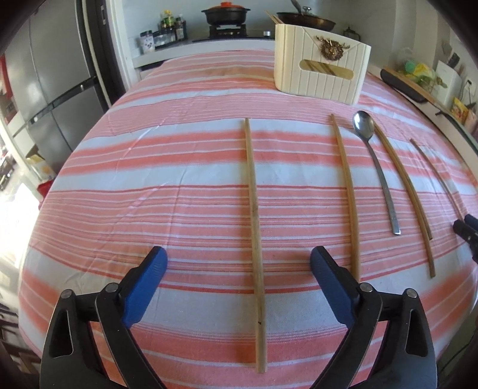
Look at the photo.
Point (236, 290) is 0.000 m above the table.
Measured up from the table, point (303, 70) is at 0.045 m.
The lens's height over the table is 0.113 m.
